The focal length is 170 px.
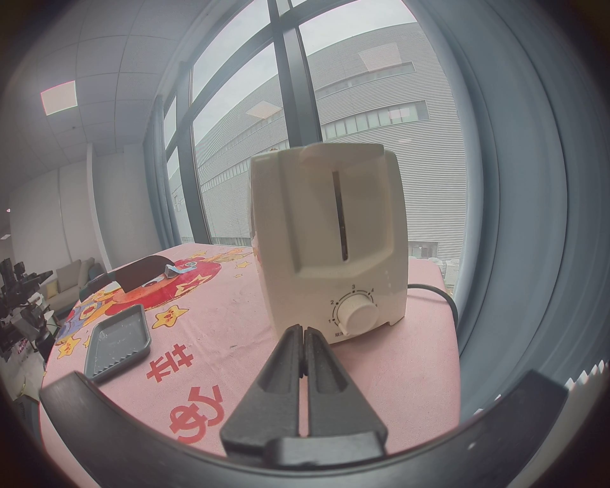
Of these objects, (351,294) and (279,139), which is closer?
(351,294)

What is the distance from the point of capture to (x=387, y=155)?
4.26 inches

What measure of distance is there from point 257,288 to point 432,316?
0.238 meters

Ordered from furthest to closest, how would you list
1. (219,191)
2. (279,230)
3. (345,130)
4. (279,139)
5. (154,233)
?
(154,233), (219,191), (279,139), (345,130), (279,230)

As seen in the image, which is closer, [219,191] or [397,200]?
[397,200]

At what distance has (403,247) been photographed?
125 millimetres

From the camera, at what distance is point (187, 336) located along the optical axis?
156mm

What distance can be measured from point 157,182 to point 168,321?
97.88 inches

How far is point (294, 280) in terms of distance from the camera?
10.7 cm

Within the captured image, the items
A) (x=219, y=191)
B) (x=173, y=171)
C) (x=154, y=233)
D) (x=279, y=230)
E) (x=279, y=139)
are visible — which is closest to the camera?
(x=279, y=230)

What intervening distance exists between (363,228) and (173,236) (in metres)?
2.530

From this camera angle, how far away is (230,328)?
16.9 centimetres

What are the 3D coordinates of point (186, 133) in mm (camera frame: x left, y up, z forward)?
(1257, 1170, 1316)

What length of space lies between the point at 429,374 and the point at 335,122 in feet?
2.650

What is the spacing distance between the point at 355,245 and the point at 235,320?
168mm

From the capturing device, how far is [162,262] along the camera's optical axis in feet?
1.201

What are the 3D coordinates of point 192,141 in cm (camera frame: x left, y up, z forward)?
(119.7, 109.5, 137.3)

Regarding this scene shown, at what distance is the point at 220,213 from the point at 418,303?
1.536m

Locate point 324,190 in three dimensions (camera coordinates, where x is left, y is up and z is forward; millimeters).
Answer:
(-12, 33, 101)

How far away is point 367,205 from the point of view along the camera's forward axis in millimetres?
111

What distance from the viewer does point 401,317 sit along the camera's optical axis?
0.468 ft

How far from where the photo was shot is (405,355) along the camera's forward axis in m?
0.104
